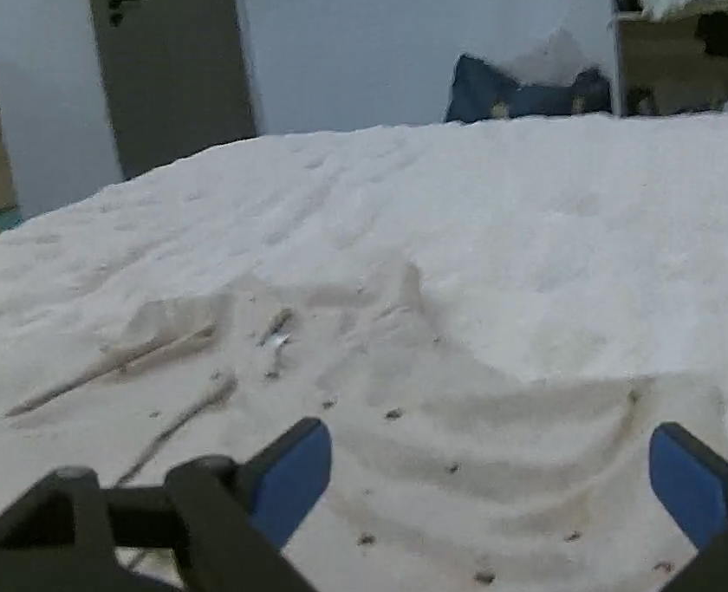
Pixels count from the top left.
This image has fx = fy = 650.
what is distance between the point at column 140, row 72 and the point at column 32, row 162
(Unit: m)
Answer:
about 0.582 metres
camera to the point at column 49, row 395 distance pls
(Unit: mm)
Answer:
about 474 millimetres
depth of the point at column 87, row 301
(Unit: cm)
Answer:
about 66.6 centimetres
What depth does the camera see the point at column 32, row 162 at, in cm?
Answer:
about 182.2 centimetres
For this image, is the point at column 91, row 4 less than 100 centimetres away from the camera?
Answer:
no
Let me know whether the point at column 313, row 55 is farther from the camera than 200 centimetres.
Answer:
yes
